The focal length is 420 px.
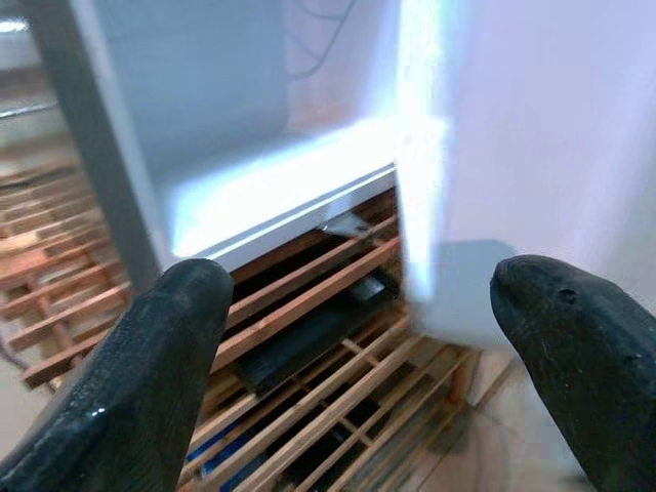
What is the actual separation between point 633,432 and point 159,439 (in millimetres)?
73

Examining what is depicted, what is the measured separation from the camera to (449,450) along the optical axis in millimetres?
915

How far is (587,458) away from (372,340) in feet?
1.65

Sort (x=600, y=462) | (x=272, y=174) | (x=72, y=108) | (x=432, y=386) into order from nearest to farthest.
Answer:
(x=600, y=462) → (x=72, y=108) → (x=272, y=174) → (x=432, y=386)

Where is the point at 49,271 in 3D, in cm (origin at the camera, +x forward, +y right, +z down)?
(38.9, -25.9, 2.9)

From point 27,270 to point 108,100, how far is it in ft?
0.78

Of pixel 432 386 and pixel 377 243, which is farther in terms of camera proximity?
pixel 432 386

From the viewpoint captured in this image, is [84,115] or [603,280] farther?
[84,115]

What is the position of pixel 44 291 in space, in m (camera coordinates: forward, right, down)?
(0.350, -0.238, 0.043)

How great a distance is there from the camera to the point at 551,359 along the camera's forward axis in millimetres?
80

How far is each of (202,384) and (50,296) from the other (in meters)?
0.34

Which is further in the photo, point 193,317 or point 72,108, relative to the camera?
point 72,108

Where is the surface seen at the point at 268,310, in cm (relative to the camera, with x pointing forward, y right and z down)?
(35.1, -4.7, 5.9)

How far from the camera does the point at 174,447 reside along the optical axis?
0.232 feet

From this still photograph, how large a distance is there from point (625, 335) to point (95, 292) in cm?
39.5

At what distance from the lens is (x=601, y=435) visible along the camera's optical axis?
6.8 centimetres

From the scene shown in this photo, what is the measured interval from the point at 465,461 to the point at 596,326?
0.99m

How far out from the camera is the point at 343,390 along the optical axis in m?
0.52

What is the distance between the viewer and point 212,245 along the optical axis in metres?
0.36

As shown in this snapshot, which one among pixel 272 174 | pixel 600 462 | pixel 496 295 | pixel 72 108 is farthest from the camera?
pixel 272 174

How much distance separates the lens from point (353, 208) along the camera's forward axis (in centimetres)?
46.0

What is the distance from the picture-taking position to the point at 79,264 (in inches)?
15.69

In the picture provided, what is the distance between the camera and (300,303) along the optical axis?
349mm
